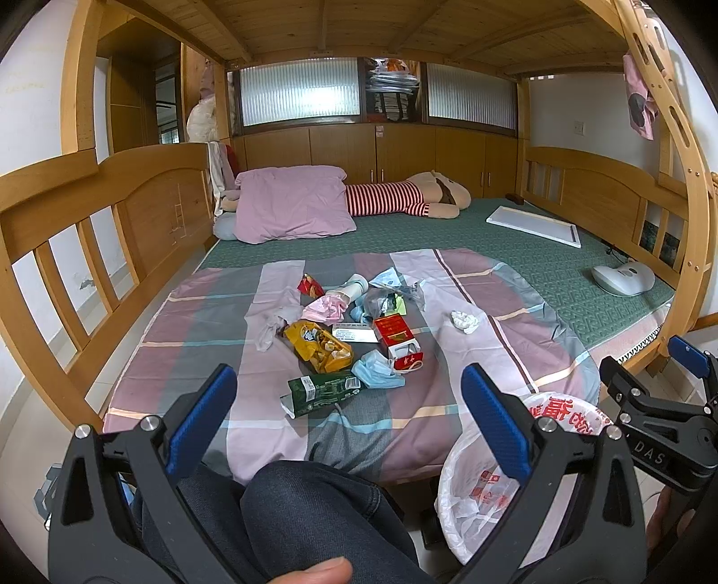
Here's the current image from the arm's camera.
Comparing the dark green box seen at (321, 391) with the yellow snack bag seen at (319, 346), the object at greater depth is the yellow snack bag.
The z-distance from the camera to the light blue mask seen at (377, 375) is forty-two centimetres.
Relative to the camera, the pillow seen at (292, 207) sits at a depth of one hundred eight centimetres.
